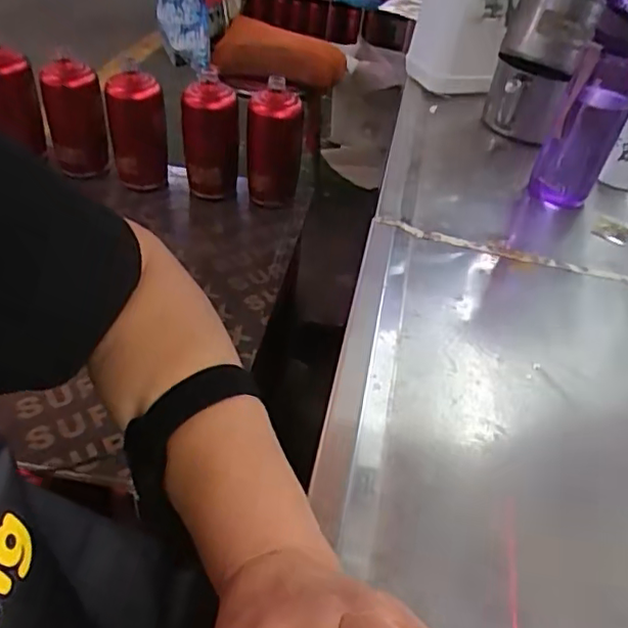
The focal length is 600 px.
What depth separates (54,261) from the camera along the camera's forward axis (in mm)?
355

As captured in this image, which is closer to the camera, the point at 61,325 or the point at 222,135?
the point at 61,325

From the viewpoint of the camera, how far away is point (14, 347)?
1.151 feet

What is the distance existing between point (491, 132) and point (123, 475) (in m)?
0.652

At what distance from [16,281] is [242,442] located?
173 mm

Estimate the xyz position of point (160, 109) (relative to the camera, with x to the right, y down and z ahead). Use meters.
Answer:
(-0.244, -0.324, 0.947)

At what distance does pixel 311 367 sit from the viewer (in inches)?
49.33

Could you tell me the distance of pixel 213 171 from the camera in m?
0.910

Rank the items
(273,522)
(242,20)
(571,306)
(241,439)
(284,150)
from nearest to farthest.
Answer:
(273,522) < (241,439) < (571,306) < (284,150) < (242,20)

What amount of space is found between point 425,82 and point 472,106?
0.089 m

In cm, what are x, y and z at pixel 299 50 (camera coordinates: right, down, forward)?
(-3.9, -70.1, 158.9)

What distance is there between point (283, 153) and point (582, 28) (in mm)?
418

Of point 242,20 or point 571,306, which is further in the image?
point 242,20

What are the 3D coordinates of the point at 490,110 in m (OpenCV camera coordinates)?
(0.249, -0.286, 0.842)

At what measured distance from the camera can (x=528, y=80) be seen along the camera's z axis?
77.2 centimetres

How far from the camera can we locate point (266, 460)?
299mm

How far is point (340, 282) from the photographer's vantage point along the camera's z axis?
51.98 inches

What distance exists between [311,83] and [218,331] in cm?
152.2

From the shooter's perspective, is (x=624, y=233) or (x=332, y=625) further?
(x=624, y=233)

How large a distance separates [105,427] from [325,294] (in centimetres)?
79.1

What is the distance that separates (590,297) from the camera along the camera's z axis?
593 millimetres

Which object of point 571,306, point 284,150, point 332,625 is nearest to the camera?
point 332,625

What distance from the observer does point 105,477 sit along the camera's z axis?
566 millimetres
